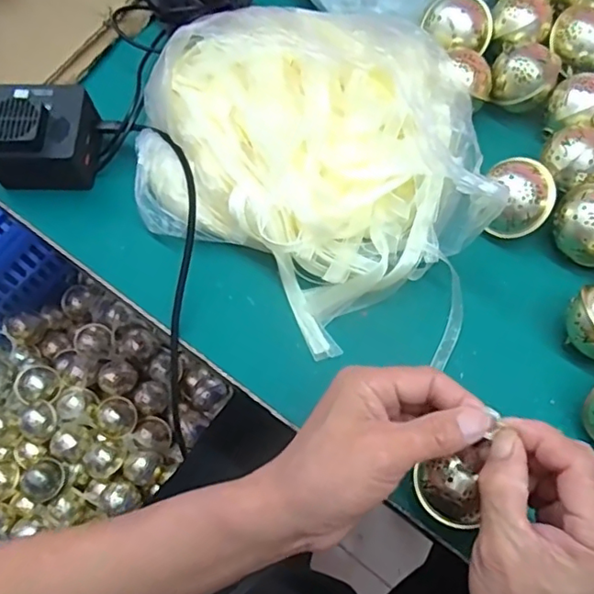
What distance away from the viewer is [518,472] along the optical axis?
29.0 centimetres

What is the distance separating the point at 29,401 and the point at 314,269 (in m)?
0.644

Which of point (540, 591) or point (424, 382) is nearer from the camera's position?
point (540, 591)

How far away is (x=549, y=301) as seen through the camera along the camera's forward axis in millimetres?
453

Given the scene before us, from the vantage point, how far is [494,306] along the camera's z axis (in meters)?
0.457

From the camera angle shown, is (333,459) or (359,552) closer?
(333,459)

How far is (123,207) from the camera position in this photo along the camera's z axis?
0.495 m

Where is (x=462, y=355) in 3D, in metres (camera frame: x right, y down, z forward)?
(0.129, 0.046, 0.436)

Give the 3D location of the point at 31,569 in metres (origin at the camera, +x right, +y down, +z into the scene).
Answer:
(-0.156, 0.161, 0.337)

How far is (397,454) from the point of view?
292 mm

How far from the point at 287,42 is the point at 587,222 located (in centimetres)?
26.1

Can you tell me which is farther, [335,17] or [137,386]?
[137,386]

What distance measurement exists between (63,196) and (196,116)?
15.1 centimetres

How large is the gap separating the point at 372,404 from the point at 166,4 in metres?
0.447

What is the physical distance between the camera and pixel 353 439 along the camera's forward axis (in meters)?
0.297

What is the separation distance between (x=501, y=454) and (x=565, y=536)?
0.049m

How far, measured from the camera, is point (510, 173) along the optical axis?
0.442m

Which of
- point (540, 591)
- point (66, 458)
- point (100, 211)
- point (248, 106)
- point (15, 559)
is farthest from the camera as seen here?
point (66, 458)

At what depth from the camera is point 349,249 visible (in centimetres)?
44.7

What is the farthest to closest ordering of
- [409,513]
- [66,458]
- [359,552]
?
[359,552]
[66,458]
[409,513]

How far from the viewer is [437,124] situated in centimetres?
45.6

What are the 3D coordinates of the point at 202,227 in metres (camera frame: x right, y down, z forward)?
(-0.075, -0.055, 0.464)

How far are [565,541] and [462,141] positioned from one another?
30.3 cm
